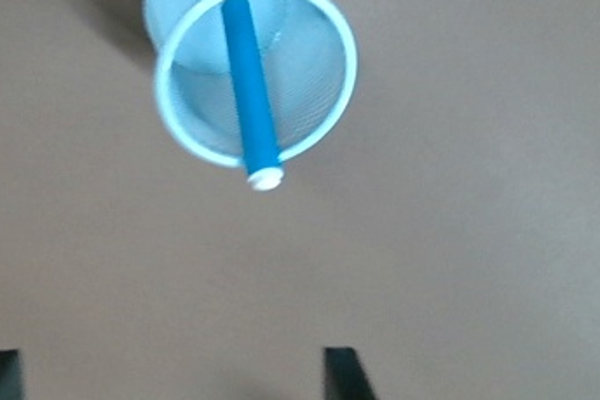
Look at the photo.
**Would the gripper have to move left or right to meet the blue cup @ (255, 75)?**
Pretty sure it's right.

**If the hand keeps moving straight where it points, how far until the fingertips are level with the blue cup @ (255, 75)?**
Close to 152mm.

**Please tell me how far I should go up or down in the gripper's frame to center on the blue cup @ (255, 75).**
Looks like 66mm up.

